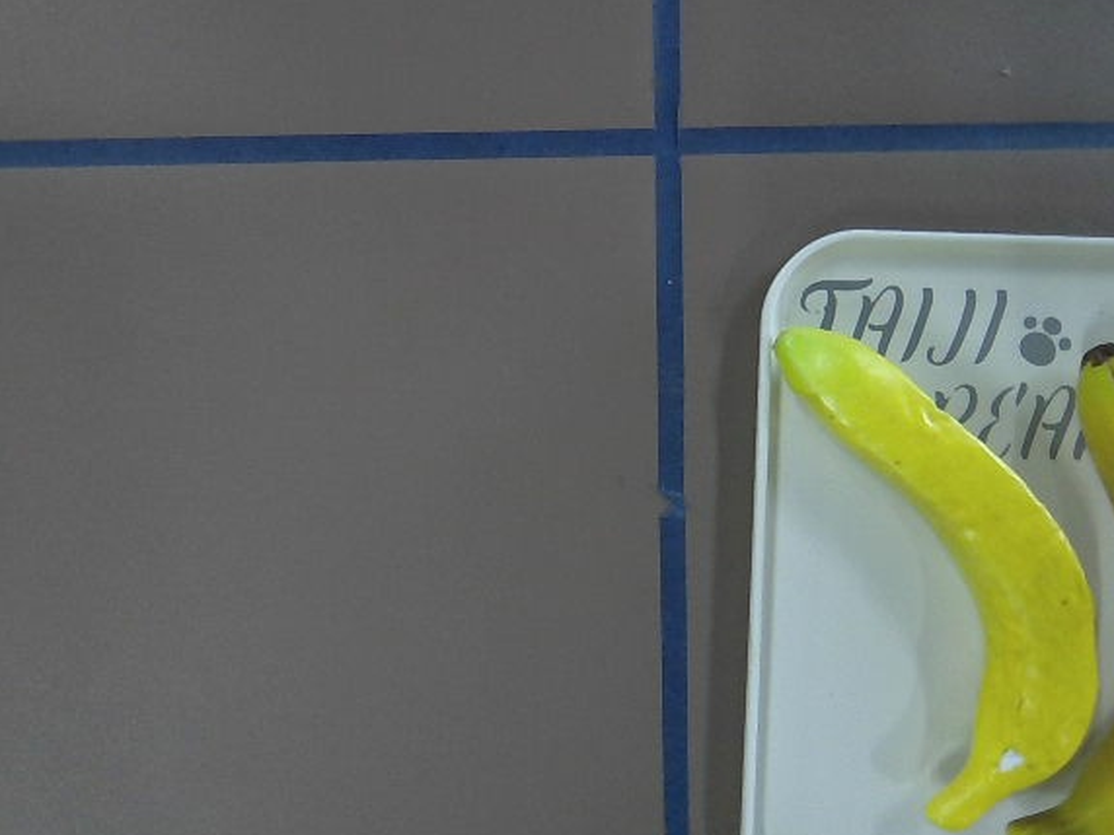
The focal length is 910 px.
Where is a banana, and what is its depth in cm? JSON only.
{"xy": [1023, 571], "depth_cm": 31.8}
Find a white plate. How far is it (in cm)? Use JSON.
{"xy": [867, 633], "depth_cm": 34.8}
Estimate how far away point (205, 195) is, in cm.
33.7
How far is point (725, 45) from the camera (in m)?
0.336
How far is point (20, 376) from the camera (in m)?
0.340
